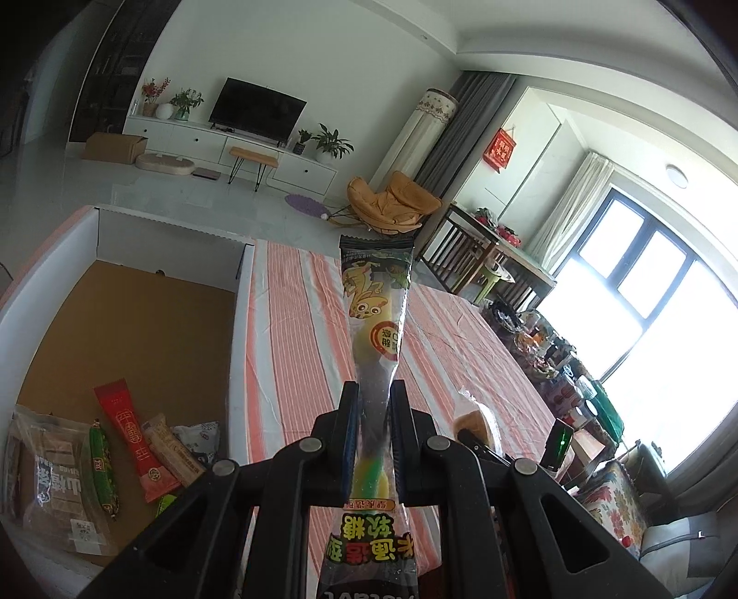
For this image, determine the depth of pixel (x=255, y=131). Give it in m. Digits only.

2.17

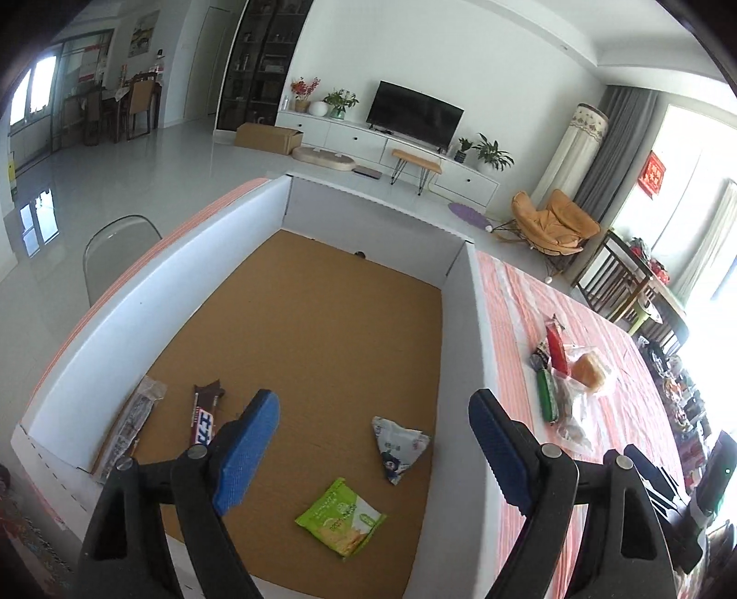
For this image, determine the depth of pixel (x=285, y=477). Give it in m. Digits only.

0.19

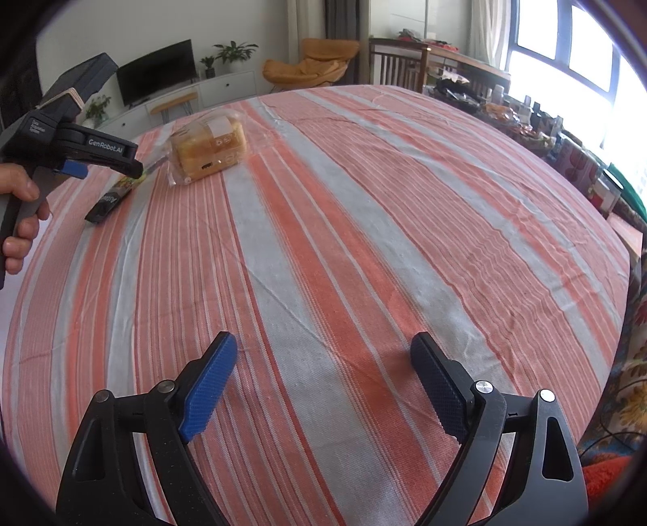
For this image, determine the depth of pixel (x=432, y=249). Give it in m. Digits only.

0.16

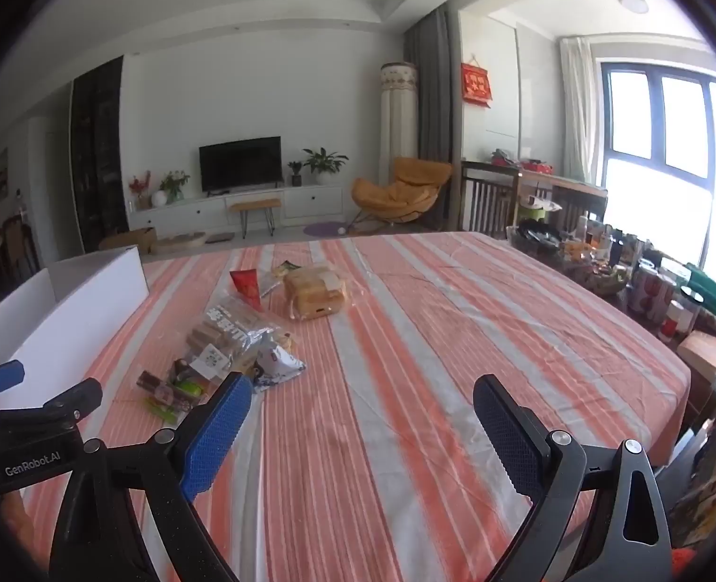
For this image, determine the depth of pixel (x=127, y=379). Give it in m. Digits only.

0.26

